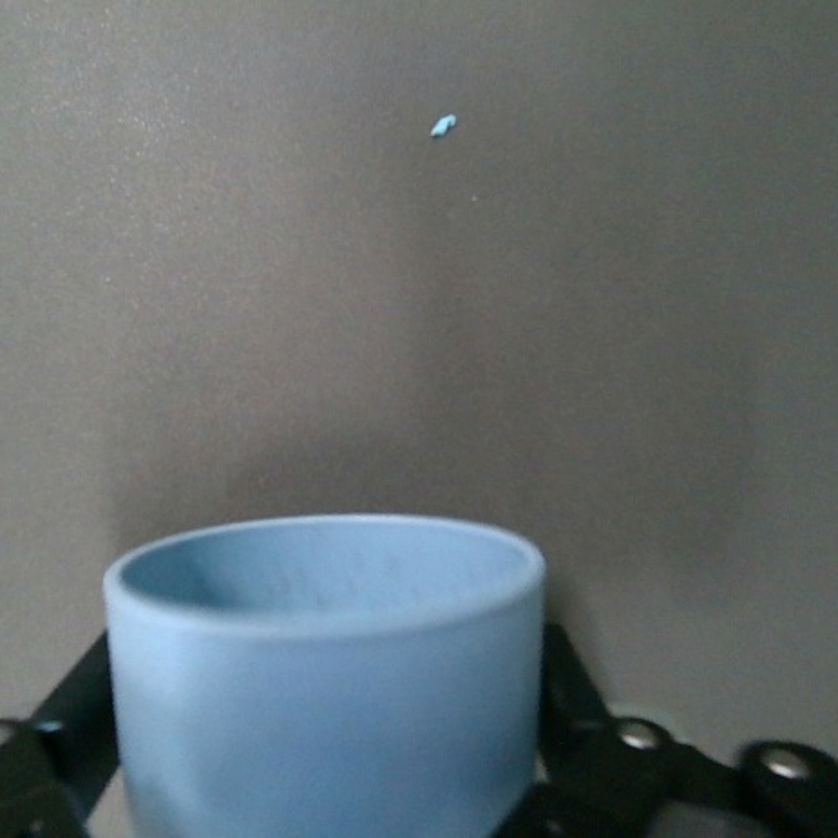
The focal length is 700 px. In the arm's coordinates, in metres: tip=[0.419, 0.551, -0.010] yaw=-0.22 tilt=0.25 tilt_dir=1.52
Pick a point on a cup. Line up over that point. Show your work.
Cup: pixel (328, 695)
Where the gripper would land: (322, 661)
Error right in the image ≈ 0.007 m
Error up in the image ≈ 0.009 m (as if seen from straight overhead; perspective puts the point's pixel below the landing spot)
Image right, in the arm's axes = (cos(yaw), sin(yaw)) = (cos(-0.22), sin(-0.22)) = (0.976, -0.218)
Image up, in the arm's axes = (-sin(yaw), cos(yaw)) = (0.218, 0.976)
Move = error right × image right + error up × image up = 0.007 × (0.976, -0.218) + 0.009 × (0.218, 0.976) = (0.009, 0.007) m
New position = tip + move = (0.419, 0.551) + (0.009, 0.007) = (0.428, 0.558) m
Distance to move = √(0.009² + 0.007²) = 0.011 m
Lined up before moving (within 0.02 m)? 0.011 < 0.02, so yes
